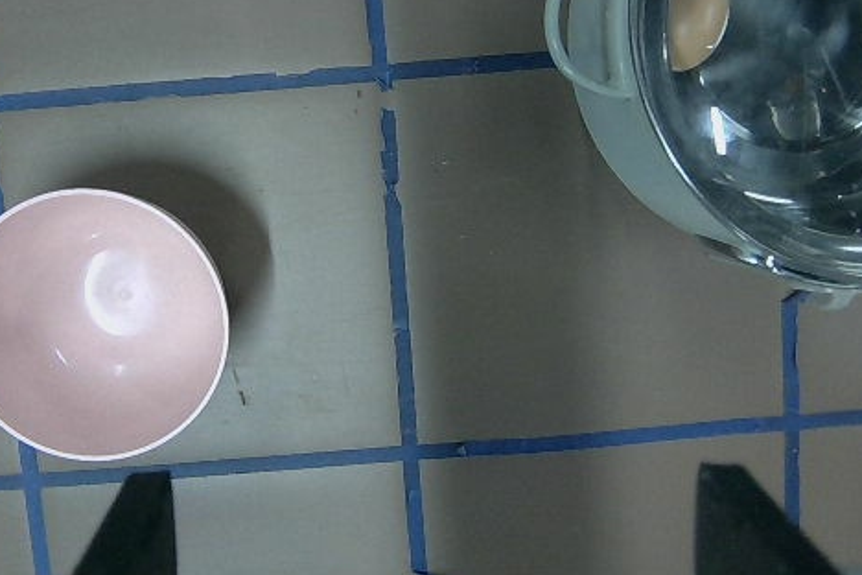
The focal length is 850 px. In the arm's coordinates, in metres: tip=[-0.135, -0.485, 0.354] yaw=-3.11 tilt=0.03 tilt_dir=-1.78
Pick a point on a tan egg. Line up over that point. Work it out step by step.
Tan egg: pixel (698, 6)
Spot straight below the gripper: (382, 230)
Error right in the image ≈ 0.159 m
Error up in the image ≈ 0.122 m
Image right, in the arm's axes = (cos(yaw), sin(yaw)) = (cos(-3.11), sin(-3.11)) = (-1.000, -0.032)
Image up, in the arm's axes = (-sin(yaw), cos(yaw)) = (0.032, -1.000)
Move = error right × image right + error up × image up = 0.159 × (-1.000, -0.032) + 0.122 × (0.032, -1.000) = (-0.155, -0.127) m
New position = tip + move = (-0.135, -0.485) + (-0.155, -0.127) = (-0.290, -0.612) m
Length of the move = √((-0.155)² + (-0.127)²) = 0.200 m
Already lined up (within 0.02 m)? 0.200 ≥ 0.02, so no
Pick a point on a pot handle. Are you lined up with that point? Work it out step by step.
Pot handle: pixel (617, 87)
Spot straight below the gripper: (382, 230)
Error right in the image ≈ 0.106 m
Error up in the image ≈ 0.081 m
Image right, in the arm's axes = (cos(yaw), sin(yaw)) = (cos(-3.11), sin(-3.11)) = (-1.000, -0.032)
Image up, in the arm's axes = (-sin(yaw), cos(yaw)) = (0.032, -1.000)
Move = error right × image right + error up × image up = 0.106 × (-1.000, -0.032) + 0.081 × (0.032, -1.000) = (-0.103, -0.084) m
New position = tip + move = (-0.135, -0.485) + (-0.103, -0.084) = (-0.238, -0.569) m
Length of the move = √((-0.103)² + (-0.084)²) = 0.133 m
Lined up (within 0.02 m)? 0.133 ≥ 0.02, so no
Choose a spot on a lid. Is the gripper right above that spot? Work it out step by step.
Lid: pixel (802, 117)
Spot straight below the gripper: (382, 230)
Error right in the image ≈ 0.233 m
Error up in the image ≈ 0.065 m
Image right, in the arm's axes = (cos(yaw), sin(yaw)) = (cos(-3.11), sin(-3.11)) = (-1.000, -0.032)
Image up, in the arm's axes = (-sin(yaw), cos(yaw)) = (0.032, -1.000)
Move = error right × image right + error up × image up = 0.233 × (-1.000, -0.032) + 0.065 × (0.032, -1.000) = (-0.231, -0.072) m
New position = tip + move = (-0.135, -0.485) + (-0.231, -0.072) = (-0.366, -0.557) m
Length of the move = √((-0.231)² + (-0.072)²) = 0.242 m
Lined up (within 0.02 m)? 0.242 ≥ 0.02, so no
